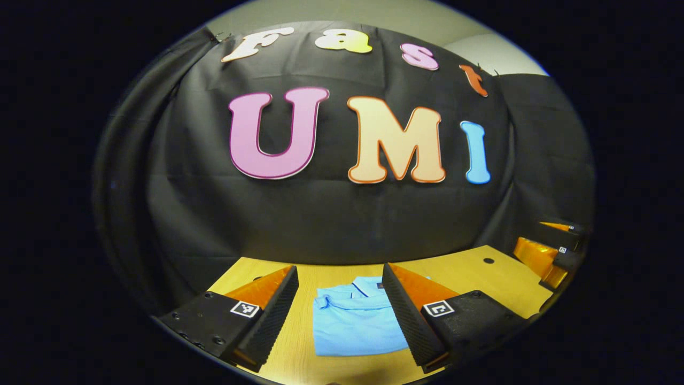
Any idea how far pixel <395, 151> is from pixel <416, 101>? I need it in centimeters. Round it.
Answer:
22 cm
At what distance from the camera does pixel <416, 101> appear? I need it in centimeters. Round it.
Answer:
43 cm
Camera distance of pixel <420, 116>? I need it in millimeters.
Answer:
438 mm
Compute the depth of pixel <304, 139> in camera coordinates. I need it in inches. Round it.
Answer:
16 in
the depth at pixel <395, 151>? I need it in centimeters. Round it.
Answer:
45 cm
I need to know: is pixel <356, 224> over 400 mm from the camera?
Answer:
Yes
